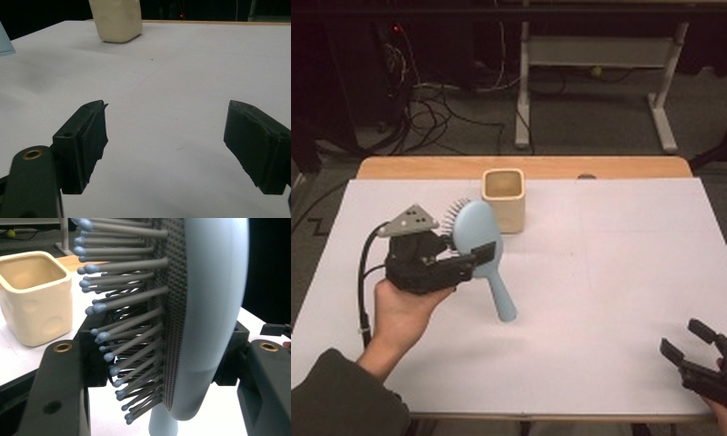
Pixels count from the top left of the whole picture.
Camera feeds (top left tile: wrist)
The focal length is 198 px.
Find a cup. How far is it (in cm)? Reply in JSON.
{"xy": [116, 21], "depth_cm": 37.7}
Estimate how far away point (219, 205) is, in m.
0.128
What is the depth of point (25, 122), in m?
0.228
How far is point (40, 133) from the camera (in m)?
0.210
